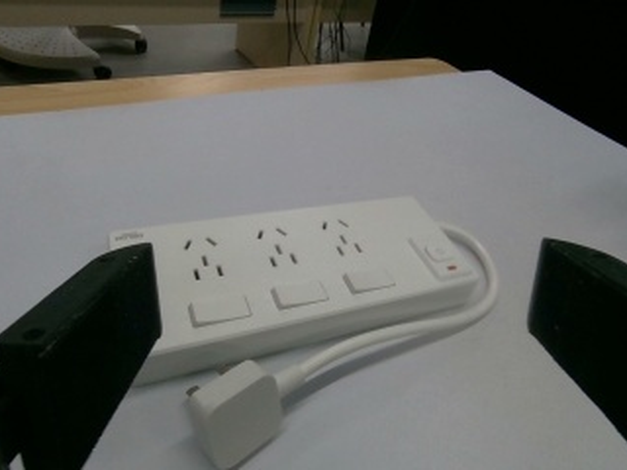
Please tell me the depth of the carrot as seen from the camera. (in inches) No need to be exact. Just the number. not in frame
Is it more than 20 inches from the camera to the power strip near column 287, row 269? no
